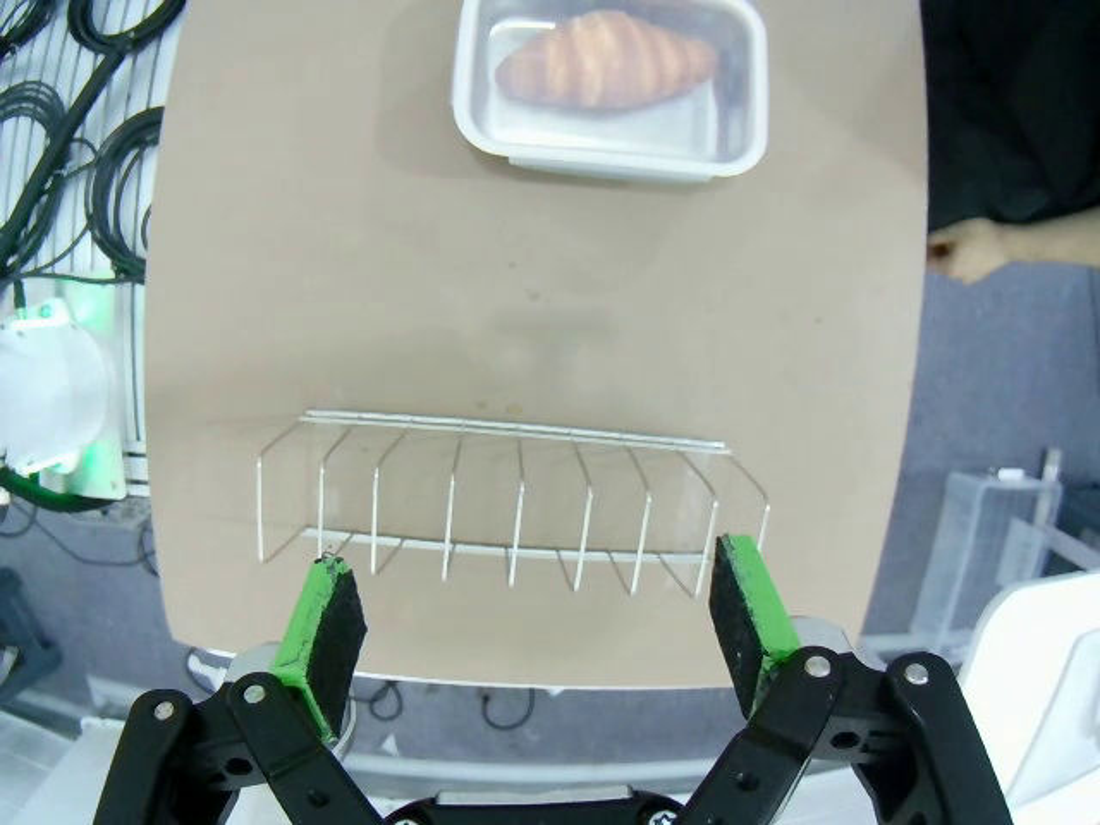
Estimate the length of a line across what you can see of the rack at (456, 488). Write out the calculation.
Actual size ≈ 11.7 cm
Edges: (506, 580), (516, 422)
Size in pixels = sqrt((516 - 506)^2 + (580 - 422)^2) = 158 px
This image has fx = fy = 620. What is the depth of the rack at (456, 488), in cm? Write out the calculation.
Distance = focal length * actual size / size in pixels = 620 * 11.7 / 158 = 45.9 cm
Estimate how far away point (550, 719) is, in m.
1.511
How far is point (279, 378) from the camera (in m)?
0.419
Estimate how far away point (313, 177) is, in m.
0.399
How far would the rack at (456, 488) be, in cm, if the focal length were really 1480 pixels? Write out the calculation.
Distance = focal length * actual size / size in pixels = 1480 * 11.7 / 158 = 109.6 cm
